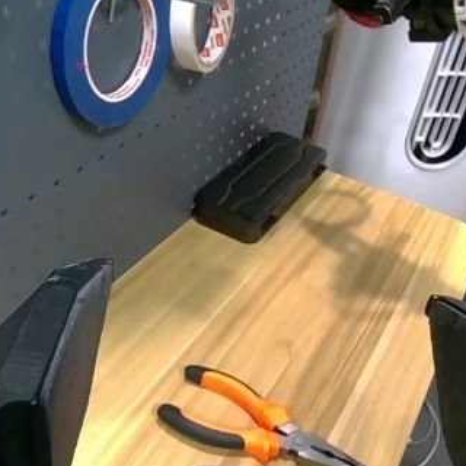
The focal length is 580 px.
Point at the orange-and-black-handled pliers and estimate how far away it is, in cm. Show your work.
Pixel: (274, 434)
Edges: (259, 460), (283, 405)
Apparent size = √((283 − 259)² + (460 − 405)²) = 60 px
Actual size ≈ 4.5 cm
Depth = focal length × actual size ÷ apparent size = 580 × 4.5 ÷ 60 = 43.5 cm
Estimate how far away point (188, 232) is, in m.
0.615
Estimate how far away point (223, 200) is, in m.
0.617
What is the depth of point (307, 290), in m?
0.574
